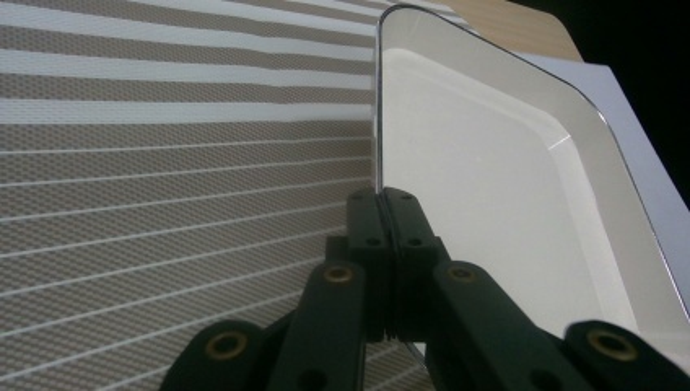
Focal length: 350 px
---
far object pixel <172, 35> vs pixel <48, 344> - pixel <172, 35>
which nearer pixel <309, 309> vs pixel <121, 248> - pixel <309, 309>
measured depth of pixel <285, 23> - 0.22 meters
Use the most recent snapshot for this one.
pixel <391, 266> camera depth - 0.08 meters
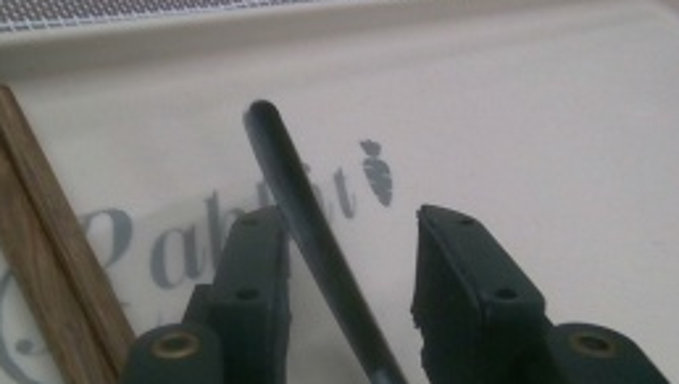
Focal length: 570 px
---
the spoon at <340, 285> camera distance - 0.09 meters
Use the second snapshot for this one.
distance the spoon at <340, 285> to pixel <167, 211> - 0.05 meters
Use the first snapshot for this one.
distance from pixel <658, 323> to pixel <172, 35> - 0.31 meters
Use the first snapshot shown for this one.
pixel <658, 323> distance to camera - 0.20 meters
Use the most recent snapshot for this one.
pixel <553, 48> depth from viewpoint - 0.24 meters
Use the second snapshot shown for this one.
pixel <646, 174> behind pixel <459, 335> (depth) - 0.14 meters
